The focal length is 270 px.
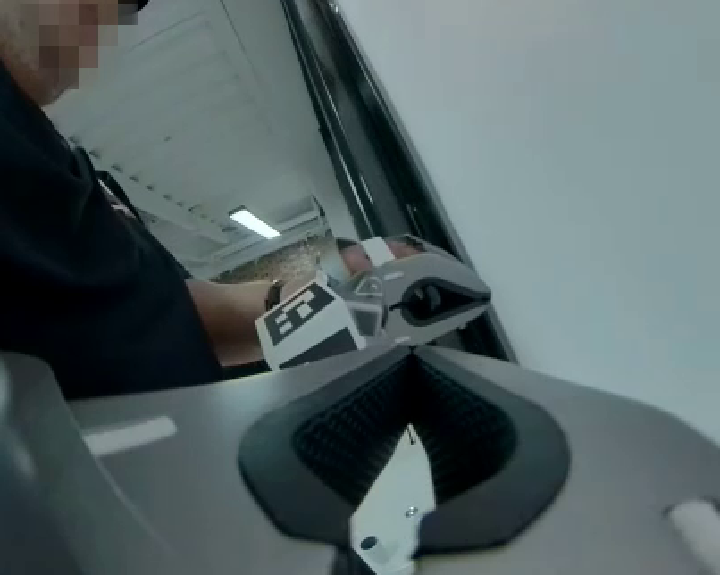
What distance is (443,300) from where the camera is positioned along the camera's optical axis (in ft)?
0.805

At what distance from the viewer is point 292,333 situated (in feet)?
0.606

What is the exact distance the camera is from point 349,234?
10.148 ft

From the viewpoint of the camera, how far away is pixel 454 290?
221mm

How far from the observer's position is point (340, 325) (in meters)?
0.181

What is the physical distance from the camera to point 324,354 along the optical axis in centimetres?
18.1

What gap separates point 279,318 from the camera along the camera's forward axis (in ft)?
0.674

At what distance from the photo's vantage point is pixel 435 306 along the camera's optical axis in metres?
0.248

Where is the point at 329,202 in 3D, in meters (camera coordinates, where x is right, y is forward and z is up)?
(-0.377, 3.096, 0.980)

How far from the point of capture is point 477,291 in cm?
22.3

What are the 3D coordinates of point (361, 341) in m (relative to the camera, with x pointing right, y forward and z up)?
(0.001, 0.187, -0.037)

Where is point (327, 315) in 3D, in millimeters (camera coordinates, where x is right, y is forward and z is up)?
(-21, 182, -18)
